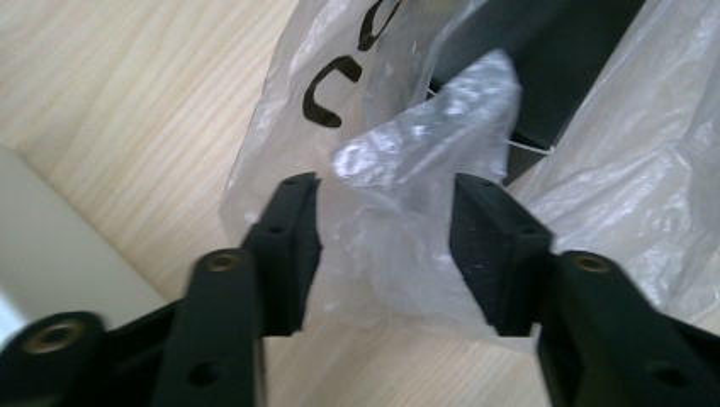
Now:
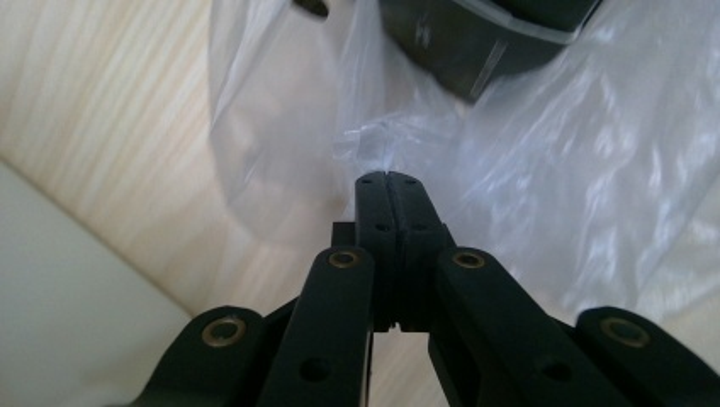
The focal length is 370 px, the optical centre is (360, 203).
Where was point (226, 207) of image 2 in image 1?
hidden
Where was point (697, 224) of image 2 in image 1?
hidden
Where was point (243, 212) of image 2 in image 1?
hidden
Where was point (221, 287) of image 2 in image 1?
hidden
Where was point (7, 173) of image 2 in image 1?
[59, 203]
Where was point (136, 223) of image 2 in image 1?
[174, 260]
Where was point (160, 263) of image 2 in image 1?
hidden
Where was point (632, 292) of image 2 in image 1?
hidden
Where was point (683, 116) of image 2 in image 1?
[633, 222]
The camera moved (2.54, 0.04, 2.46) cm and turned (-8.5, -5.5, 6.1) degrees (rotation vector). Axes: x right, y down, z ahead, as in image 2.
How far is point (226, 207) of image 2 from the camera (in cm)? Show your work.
Match in image 1: hidden, so can't triangulate
Estimated depth: about 14.0 cm
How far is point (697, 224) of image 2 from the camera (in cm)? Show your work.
Match in image 1: hidden, so can't triangulate
Estimated depth: about 11.3 cm
